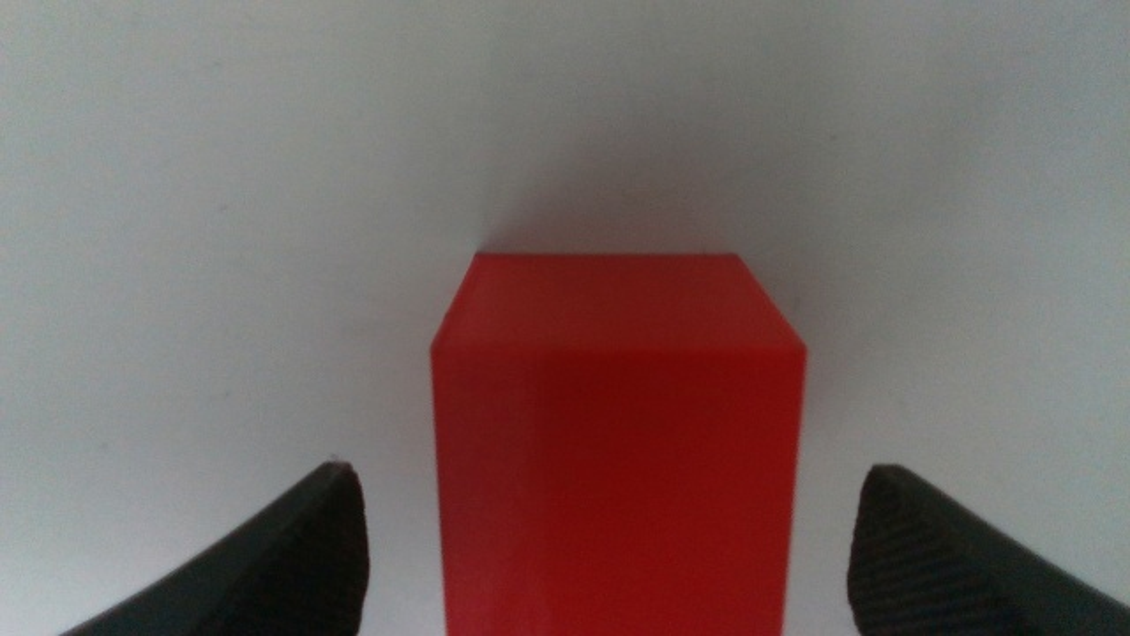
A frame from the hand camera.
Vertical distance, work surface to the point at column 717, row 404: 4.9 cm
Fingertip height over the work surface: 4.8 cm
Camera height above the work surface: 14.9 cm
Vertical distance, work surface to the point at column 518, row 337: 4.4 cm
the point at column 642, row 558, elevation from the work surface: 5.1 cm
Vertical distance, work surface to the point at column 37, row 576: 0.0 cm
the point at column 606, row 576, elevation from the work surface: 5.1 cm
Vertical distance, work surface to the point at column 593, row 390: 4.9 cm
